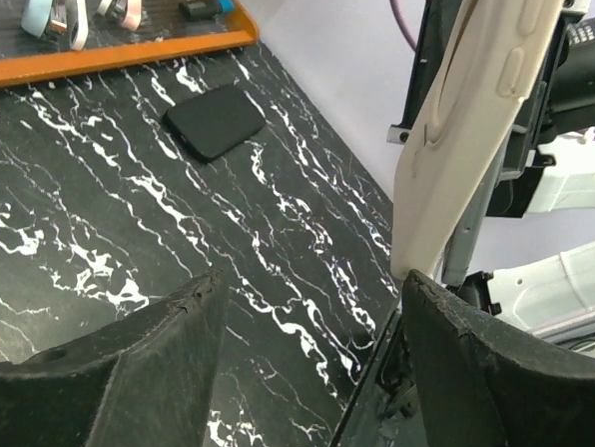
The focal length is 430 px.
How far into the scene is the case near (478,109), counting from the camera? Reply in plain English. Looking through the camera, the case near (478,109) is about 10.7 centimeters away.
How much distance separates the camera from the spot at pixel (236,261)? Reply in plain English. The spot at pixel (236,261) is at a depth of 46.5 centimeters.
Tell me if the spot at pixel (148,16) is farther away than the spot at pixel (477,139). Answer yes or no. Yes.
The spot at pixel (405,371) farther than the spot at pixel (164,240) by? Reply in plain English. From the camera, the spot at pixel (405,371) is more distant than the spot at pixel (164,240) by 10.1 centimeters.
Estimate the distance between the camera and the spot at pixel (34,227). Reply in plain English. The spot at pixel (34,227) appears at a camera distance of 34.7 centimeters.
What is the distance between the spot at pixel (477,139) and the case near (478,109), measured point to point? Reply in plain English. In the real scene, the spot at pixel (477,139) and the case near (478,109) are separated by 0.8 centimeters, point to point.
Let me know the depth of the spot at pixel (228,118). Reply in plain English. Looking through the camera, the spot at pixel (228,118) is about 56.8 centimeters away.
